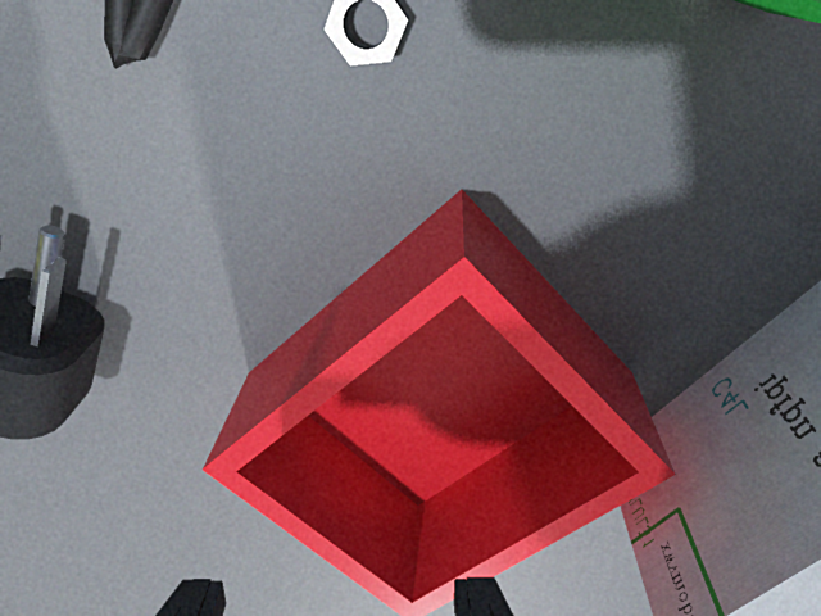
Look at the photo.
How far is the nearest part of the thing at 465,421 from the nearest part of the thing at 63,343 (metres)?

0.03 m

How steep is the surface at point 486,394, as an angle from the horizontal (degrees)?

0 deg

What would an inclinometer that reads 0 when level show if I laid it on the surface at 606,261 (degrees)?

0 deg

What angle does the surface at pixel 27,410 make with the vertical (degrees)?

61 deg

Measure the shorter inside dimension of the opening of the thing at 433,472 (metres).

0.05 m

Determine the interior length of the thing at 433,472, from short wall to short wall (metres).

0.06 m

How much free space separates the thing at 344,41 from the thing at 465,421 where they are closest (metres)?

0.03 m

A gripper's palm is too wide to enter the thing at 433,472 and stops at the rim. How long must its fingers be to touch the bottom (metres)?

0.03 m

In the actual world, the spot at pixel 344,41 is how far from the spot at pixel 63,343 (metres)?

0.08 m

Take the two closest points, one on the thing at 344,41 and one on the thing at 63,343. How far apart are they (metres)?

0.07 m

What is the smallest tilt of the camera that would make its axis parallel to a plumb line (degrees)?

29 deg

